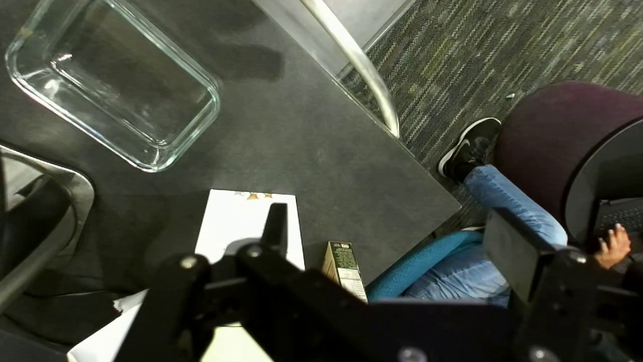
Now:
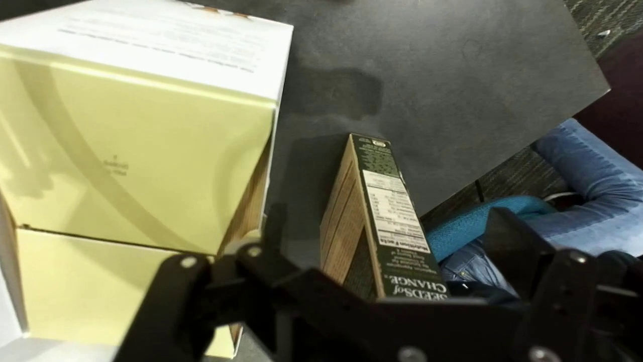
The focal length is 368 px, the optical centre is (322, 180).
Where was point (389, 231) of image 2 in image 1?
hidden
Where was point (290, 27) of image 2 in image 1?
[294, 196]
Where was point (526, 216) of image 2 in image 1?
[466, 247]
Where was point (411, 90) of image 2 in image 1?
[359, 217]
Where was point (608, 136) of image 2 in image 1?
[520, 177]
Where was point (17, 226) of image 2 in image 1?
hidden
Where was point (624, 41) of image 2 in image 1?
[526, 101]
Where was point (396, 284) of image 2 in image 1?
hidden
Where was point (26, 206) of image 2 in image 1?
hidden
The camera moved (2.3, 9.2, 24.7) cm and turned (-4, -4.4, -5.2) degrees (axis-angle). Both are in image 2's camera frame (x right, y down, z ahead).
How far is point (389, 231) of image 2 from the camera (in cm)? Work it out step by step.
Same point in image 1: hidden, so can't triangulate
Depth by eye ~ 19.5 cm
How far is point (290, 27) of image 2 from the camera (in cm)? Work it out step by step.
Same point in image 1: (294, 196)
Lens distortion: small
Corrected for the turn = (294, 196) rotated by (4, 4.4, 5.2) degrees = (322, 169)
Disparity in y = 169 - 27 = 142 px
Pixels from centre = 169 - 180 = -11 px
Depth = (focal length * move down - pixels from centre * move ahead) / disparity = (368 * 9.2 - (-11) * 24.7) / 142 = (3385.6 - (-271.7)) / 142 = 3657.3 / 142 = 25.8 cm
